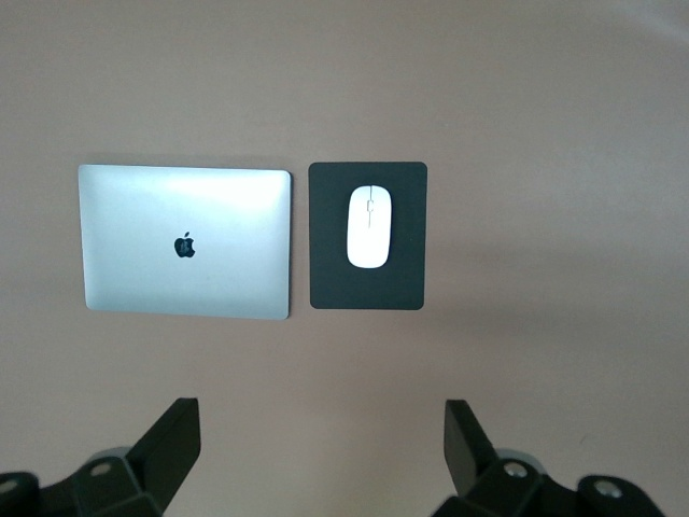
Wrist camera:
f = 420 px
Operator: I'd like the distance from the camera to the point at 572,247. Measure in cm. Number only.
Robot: 58.3
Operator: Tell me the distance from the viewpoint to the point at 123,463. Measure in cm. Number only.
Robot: 10.8
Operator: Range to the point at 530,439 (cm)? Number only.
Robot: 62.6
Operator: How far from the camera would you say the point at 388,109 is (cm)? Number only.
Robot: 56.6
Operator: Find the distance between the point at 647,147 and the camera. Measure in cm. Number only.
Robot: 56.0
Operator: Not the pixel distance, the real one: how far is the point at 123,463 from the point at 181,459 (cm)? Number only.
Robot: 3.0
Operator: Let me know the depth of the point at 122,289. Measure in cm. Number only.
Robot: 61.0
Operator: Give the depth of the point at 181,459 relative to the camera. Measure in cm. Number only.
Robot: 13.5
